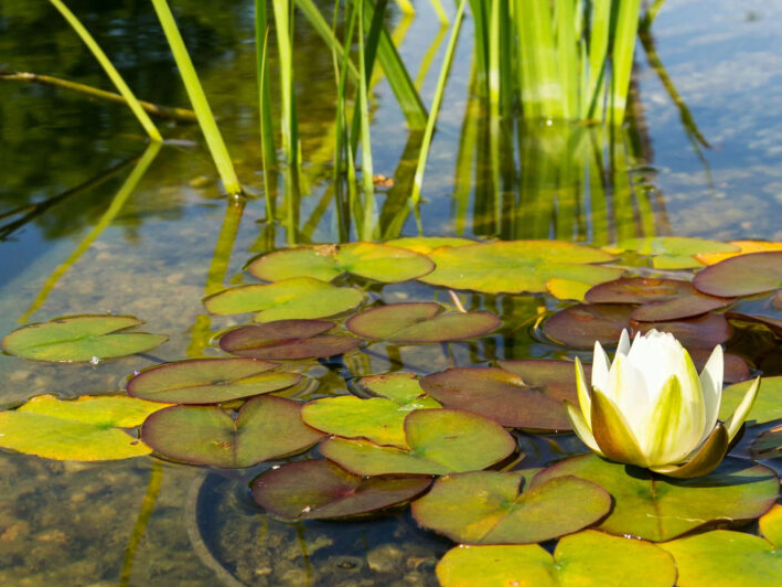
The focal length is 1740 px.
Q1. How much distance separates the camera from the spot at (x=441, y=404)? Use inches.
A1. 44.0 inches

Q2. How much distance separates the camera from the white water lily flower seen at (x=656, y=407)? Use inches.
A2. 38.7 inches

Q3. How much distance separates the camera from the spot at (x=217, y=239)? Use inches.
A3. 57.2 inches

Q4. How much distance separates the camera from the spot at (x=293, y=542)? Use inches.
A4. 39.2 inches

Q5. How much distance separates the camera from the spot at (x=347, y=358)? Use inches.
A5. 48.2 inches

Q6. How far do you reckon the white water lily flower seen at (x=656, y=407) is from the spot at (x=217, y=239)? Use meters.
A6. 0.586 meters

